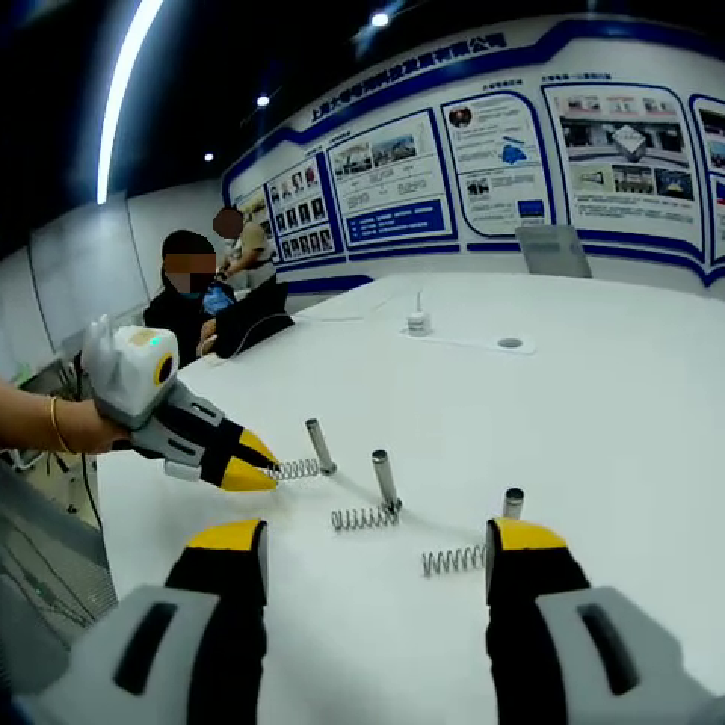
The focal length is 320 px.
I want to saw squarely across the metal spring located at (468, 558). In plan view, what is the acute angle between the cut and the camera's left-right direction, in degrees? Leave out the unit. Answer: 82
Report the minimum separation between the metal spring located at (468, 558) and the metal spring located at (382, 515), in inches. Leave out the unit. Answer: 1.7
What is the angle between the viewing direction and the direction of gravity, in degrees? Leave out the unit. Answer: 67
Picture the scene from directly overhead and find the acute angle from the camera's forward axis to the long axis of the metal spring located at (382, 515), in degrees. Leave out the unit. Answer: 84
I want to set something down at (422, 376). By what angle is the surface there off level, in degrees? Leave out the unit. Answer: 0
